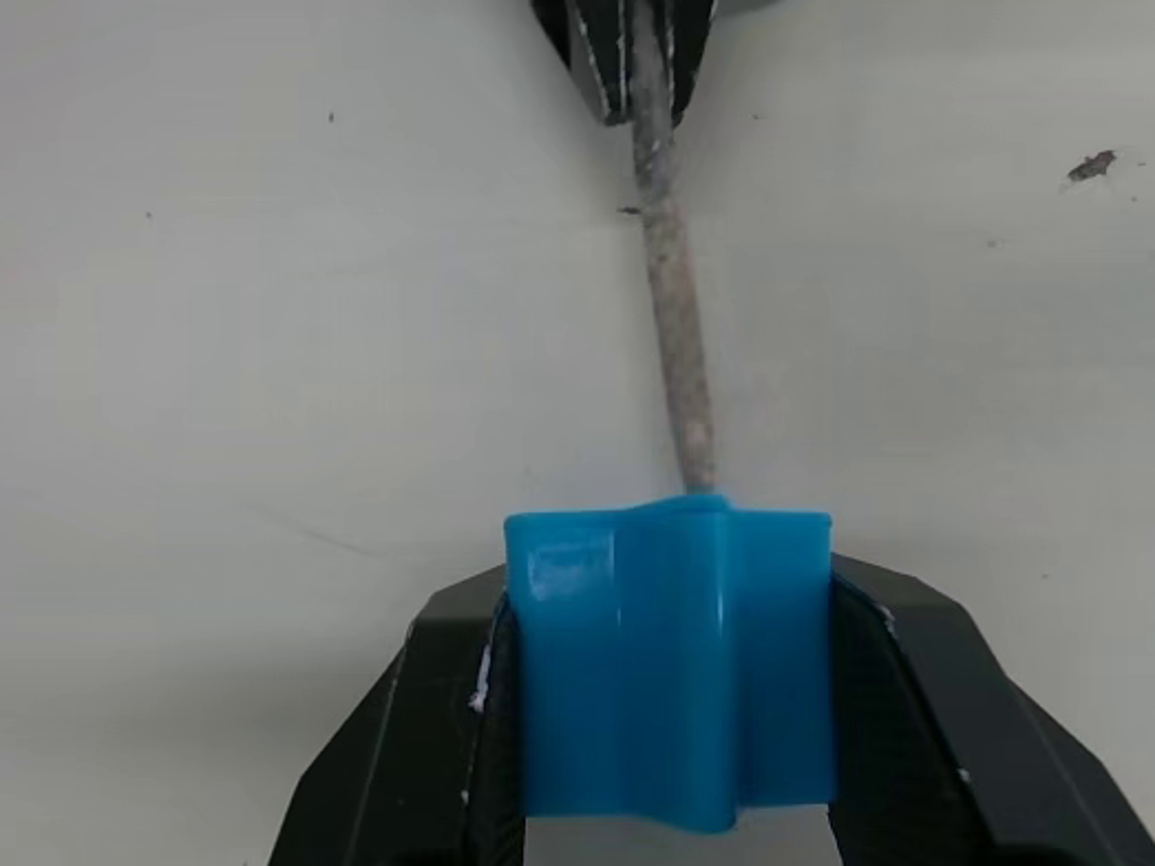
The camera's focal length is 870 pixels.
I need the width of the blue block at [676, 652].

2.9 cm

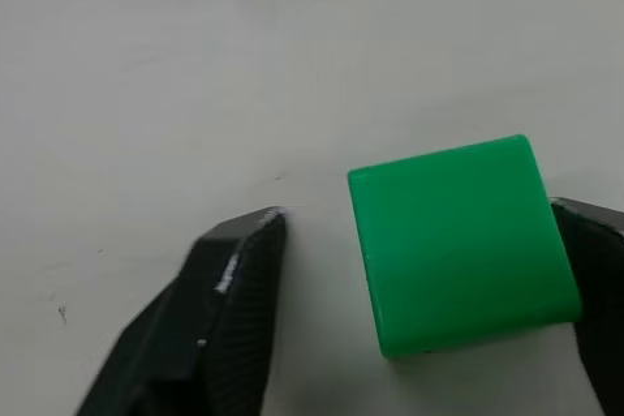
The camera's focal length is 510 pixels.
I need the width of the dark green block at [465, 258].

3.0 cm

